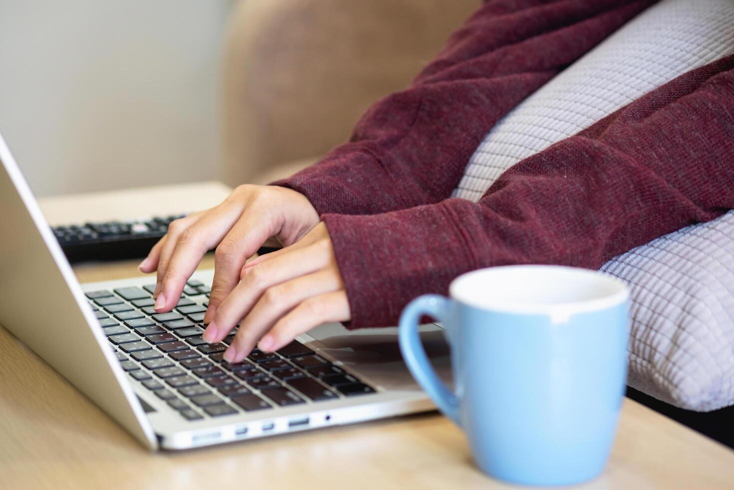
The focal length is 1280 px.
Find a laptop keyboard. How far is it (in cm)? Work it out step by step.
Position in the image: (203, 364)
Opposite edges: (98, 319), (373, 392)
Size in the image = √((373 − 98)² + (392 − 319)²) = 285 px
Physical size ≈ 16.4 cm
Distance = focal length × physical size ÷ size in the image = 1280 × 16.4 ÷ 285 = 73.7 cm
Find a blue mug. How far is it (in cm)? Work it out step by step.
Position in the image: (529, 369)
Opposite edges: (474, 272), (591, 477)
Size in the image = √((591 − 474)² + (477 − 272)²) = 236 px
Physical size ≈ 11.2 cm
Distance = focal length × physical size ÷ size in the image = 1280 × 11.2 ÷ 236 = 60.7 cm
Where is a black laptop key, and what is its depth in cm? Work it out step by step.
Position in the image: (312, 388)
Opposite edges: (288, 380), (337, 397)
Size in the image = √((337 − 288)² + (397 − 380)²) = 52 px
Physical size ≈ 2.8 cm
Distance = focal length × physical size ÷ size in the image = 1280 × 2.8 ÷ 52 = 68.9 cm
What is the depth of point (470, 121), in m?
1.022
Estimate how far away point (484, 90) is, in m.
1.042
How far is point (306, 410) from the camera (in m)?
0.672
